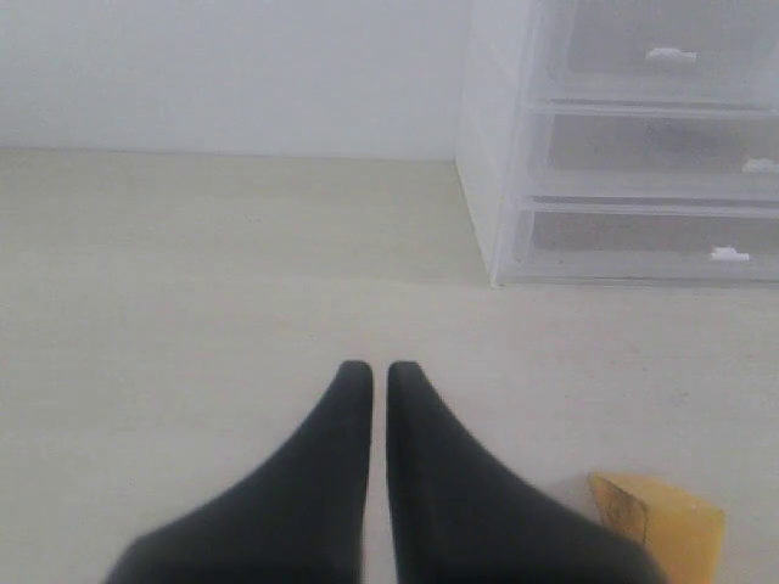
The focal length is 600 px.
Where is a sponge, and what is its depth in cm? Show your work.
Position in the image: (663, 527)
Endpoints: (592, 494), (718, 557)
Size in pixels = √((718 - 592)² + (557 - 494)²) = 141 px
Actual size ≈ 6.6 cm
Depth = focal length × actual size / size in pixels = 600 × 6.6 / 141 = 28.1 cm
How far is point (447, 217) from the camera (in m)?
0.572
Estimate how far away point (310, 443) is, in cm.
8.3
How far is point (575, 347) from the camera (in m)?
0.419
